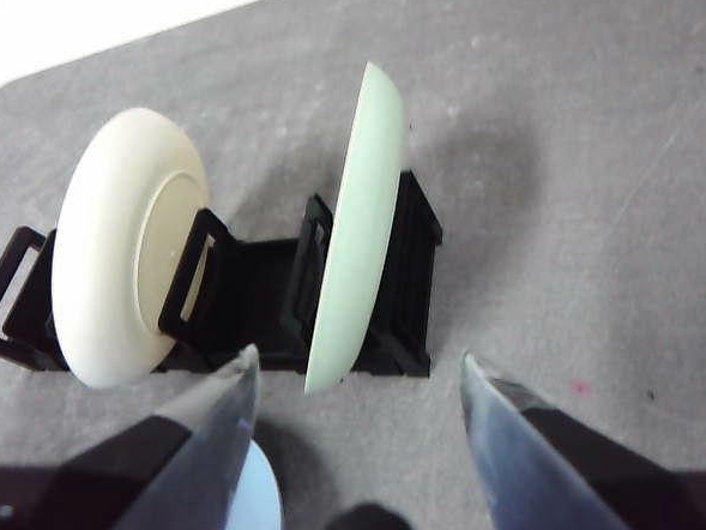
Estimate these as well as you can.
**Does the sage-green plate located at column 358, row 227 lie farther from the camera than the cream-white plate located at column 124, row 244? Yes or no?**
No.

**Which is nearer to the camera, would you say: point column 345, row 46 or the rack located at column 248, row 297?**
The rack located at column 248, row 297.

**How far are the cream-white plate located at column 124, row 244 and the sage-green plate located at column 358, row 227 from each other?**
15.7 cm.

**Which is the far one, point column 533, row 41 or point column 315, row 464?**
Point column 533, row 41.

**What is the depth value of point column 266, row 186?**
52.6 cm.

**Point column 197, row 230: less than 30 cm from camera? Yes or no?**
No.

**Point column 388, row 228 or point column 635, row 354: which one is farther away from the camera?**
Point column 635, row 354.

